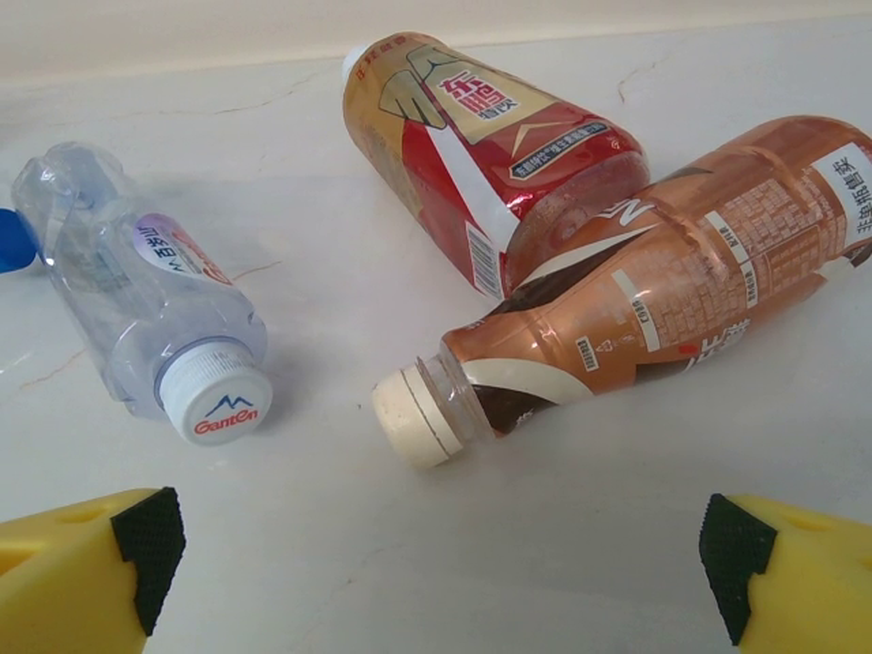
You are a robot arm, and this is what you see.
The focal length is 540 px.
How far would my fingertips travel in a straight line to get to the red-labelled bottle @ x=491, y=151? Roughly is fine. About 13 cm from the red-labelled bottle @ x=491, y=151.
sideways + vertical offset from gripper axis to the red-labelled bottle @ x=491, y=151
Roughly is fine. Move the gripper 2 cm to the right and 4 cm up.
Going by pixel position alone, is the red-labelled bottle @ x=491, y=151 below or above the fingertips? In the photo, the red-labelled bottle @ x=491, y=151 is above the fingertips.
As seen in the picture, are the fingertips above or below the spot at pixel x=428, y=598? In the picture, the fingertips are above the spot at pixel x=428, y=598.
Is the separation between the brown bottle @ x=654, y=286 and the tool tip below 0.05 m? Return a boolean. false
